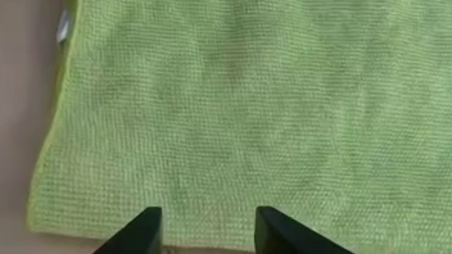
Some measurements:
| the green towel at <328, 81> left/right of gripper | Right. |
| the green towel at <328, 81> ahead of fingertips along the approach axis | 8.6 cm. |
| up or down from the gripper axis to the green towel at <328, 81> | Up. |
